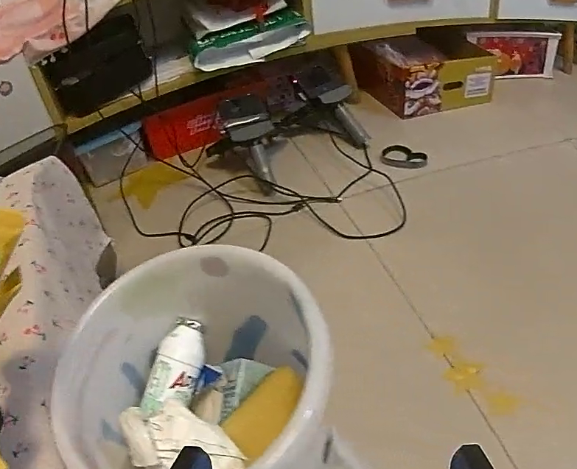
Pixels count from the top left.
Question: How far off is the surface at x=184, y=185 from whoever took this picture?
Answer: 36.9 inches

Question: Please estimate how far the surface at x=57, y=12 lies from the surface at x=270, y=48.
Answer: 16.9 inches

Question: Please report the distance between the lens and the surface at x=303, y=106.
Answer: 37.0 inches

